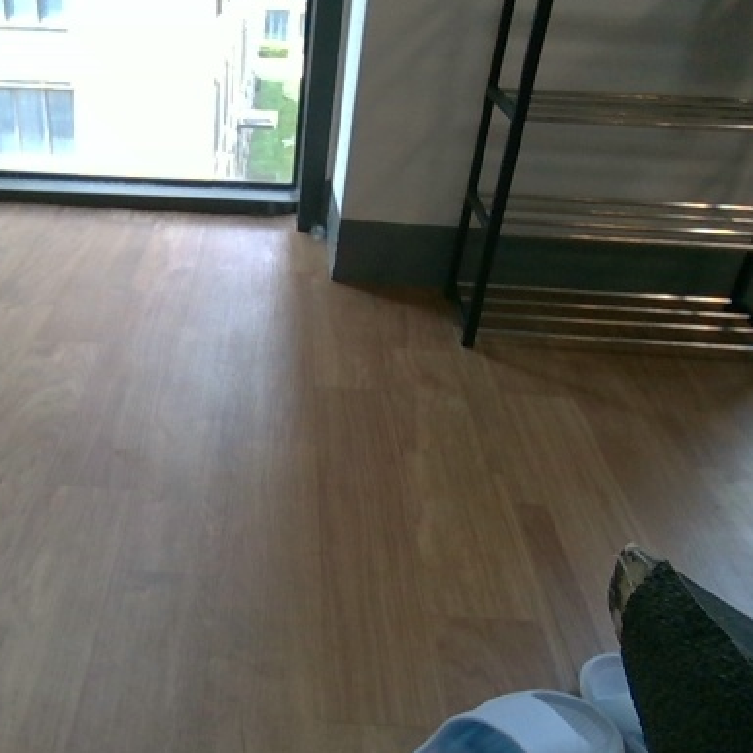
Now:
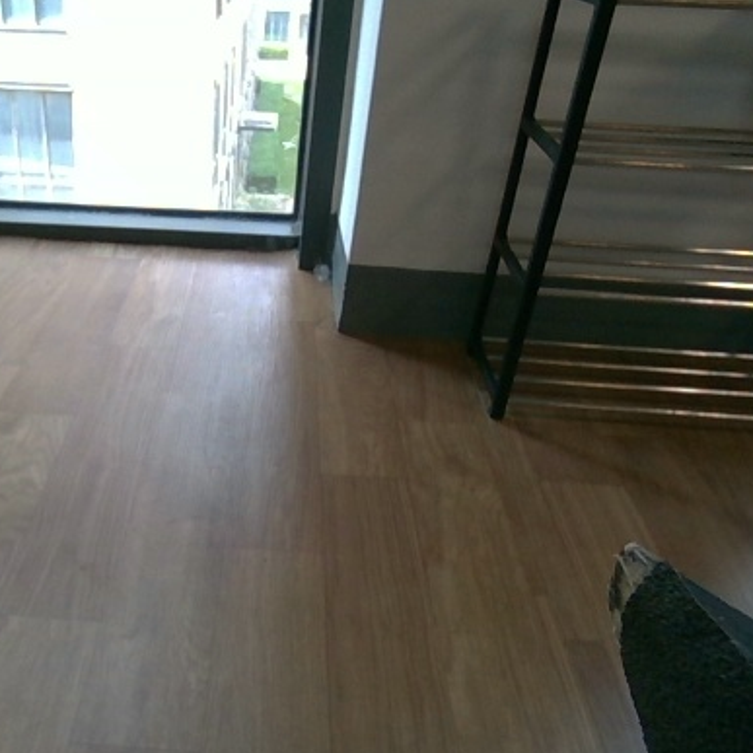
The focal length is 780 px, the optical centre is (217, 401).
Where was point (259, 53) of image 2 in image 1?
[259, 52]
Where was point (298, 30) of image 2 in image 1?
[297, 28]
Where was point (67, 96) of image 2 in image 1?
[68, 93]
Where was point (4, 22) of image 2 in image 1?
[6, 20]
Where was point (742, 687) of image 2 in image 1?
on the gripper
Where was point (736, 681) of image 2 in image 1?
on the gripper
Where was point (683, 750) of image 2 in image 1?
on the gripper
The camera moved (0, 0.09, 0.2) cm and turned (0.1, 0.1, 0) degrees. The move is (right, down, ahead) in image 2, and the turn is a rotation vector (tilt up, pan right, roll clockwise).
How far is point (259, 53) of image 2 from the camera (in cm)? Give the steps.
Match in image 1: (259, 52)
Lens distortion: small
Corrected for the turn = (259, 52) rotated by (-0.1, -0.1, 0) degrees = (258, 54)
Disparity in x = 258 - 259 = -1 px, too small to triangulate
Depth ~ 156.1 cm
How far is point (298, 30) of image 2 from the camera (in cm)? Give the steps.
Match in image 1: (297, 28)
Lens distortion: small
Corrected for the turn = (297, 28) rotated by (-0.1, -0.1, 0) degrees = (296, 30)
Disparity in x = 296 - 298 = -2 px, too small to triangulate
Depth ~ 153.2 cm
